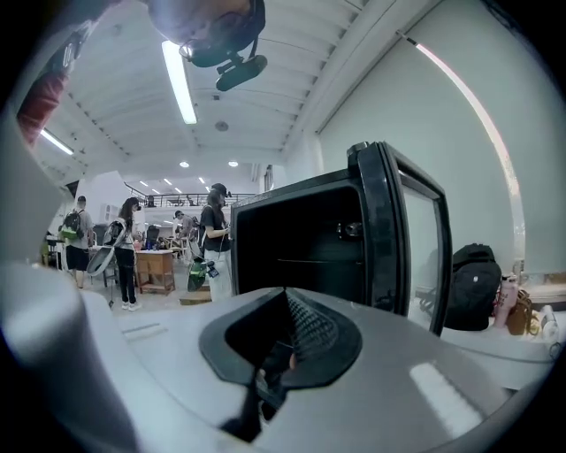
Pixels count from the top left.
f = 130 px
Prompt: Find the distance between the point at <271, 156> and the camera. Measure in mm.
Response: 2853 mm

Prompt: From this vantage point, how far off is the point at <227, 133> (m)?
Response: 2.104 m

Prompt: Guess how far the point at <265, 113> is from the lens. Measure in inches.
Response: 69.7 in

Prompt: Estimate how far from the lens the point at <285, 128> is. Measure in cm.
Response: 215.5 cm

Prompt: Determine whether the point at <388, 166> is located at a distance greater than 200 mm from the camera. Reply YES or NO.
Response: NO

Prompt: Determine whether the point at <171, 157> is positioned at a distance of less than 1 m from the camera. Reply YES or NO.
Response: NO

